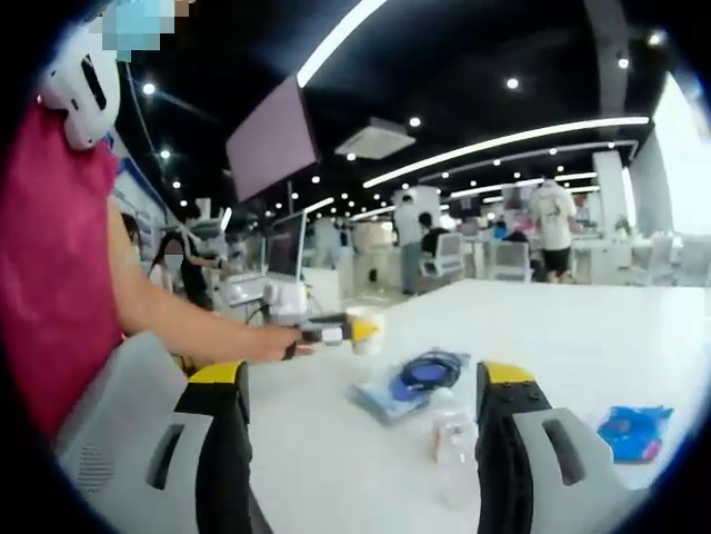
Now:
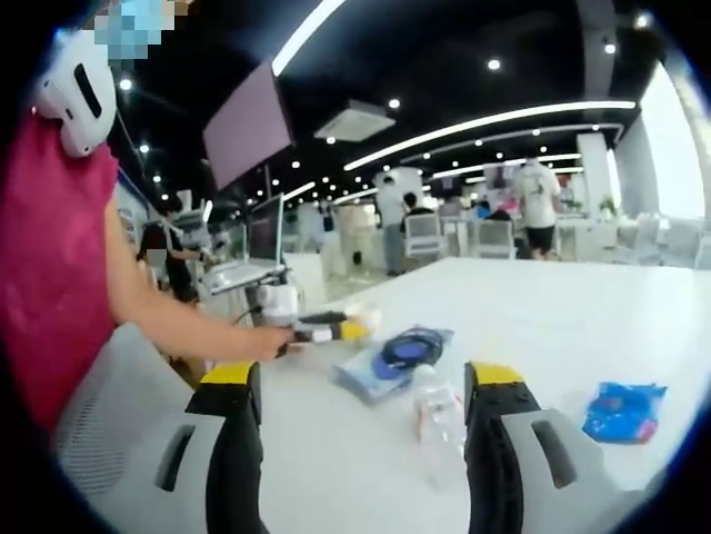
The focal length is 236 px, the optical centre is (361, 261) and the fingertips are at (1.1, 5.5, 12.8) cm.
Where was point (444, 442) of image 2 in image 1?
[461, 463]
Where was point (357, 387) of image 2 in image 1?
[374, 408]
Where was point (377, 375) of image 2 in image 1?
[395, 396]
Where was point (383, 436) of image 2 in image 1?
[399, 456]
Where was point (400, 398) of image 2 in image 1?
[417, 420]
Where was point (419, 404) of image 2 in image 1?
[437, 426]
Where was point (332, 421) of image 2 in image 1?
[349, 439]
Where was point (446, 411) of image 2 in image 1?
[464, 433]
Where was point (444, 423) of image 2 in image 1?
[462, 445]
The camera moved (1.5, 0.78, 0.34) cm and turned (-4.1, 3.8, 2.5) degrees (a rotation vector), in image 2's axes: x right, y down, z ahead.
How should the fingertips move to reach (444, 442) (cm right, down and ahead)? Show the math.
In image 1: (461, 463)
Lens distortion: too large to triangulate
Depth by eye ~ 15.8 cm
Right of the camera ~ 7.6 cm
Down from the camera ~ 16.3 cm
From the fingertips = (right, down, depth) - fingertips = (7.6, 16.3, 15.8) - (1.1, 5.5, 12.8) = (6.5, 10.8, 3.0) cm
Would closing now pinch that exact spot? no
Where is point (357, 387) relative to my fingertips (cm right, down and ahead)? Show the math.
In image 1: (374, 408)
Lens distortion: too large to triangulate
Depth by eye ~ 32.9 cm
Right of the camera ~ -0.6 cm
Down from the camera ~ 19.5 cm
From the fingertips = (right, down, depth) - fingertips = (-0.6, 19.5, 32.9) - (1.1, 5.5, 12.8) = (-1.7, 14.0, 20.1) cm
Would closing now pinch that exact spot? no
